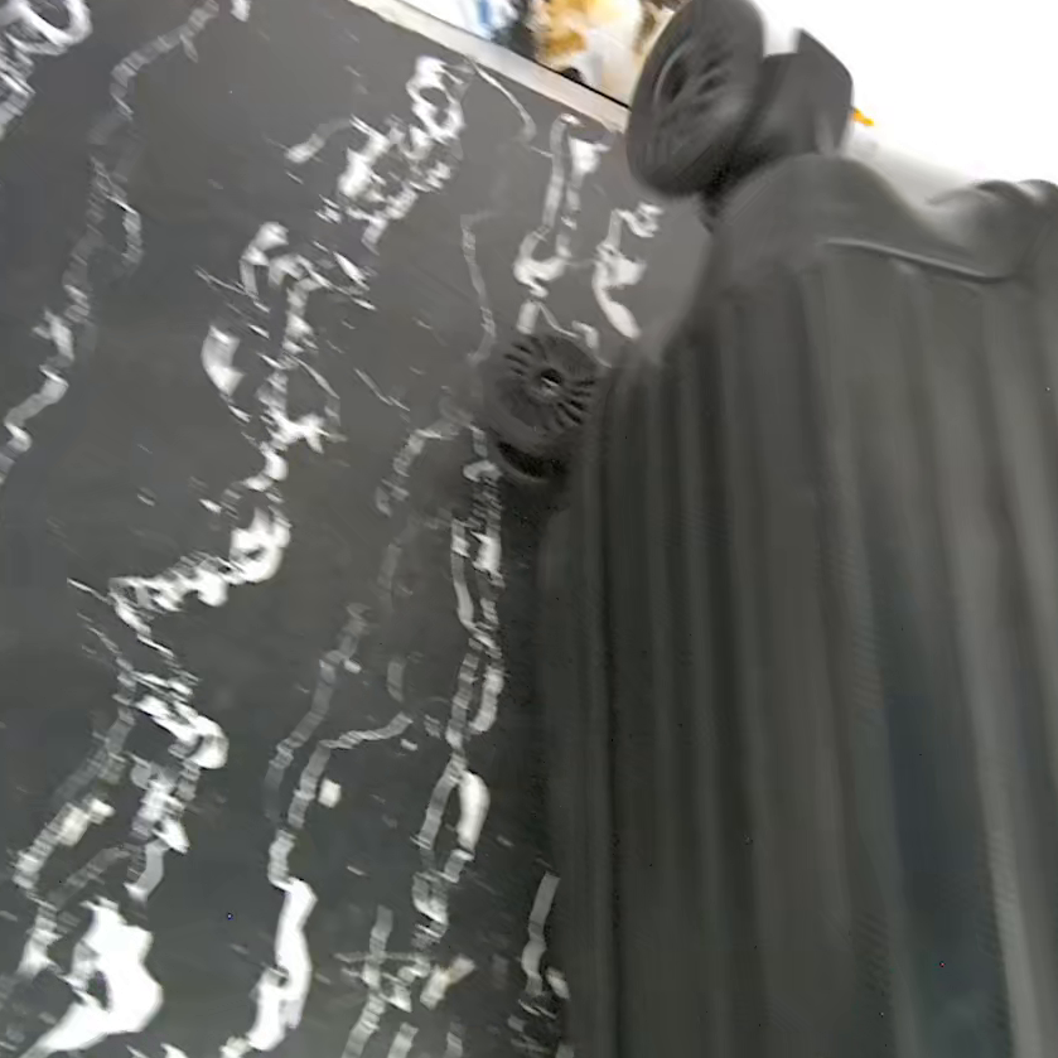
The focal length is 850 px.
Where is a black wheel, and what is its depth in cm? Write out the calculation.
Location: (539, 377)
Edge pixels: (503, 469), (561, 336)
Span in the image = √((561 - 503)² + (469 - 336)²) = 145 px
Actual span ≈ 6.6 cm
Distance from the camera = focal length × actual span / span in the image = 850 × 6.6 / 145 = 38.7 cm
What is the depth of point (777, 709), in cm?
17.9
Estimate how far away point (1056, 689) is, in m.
0.181
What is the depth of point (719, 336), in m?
0.209
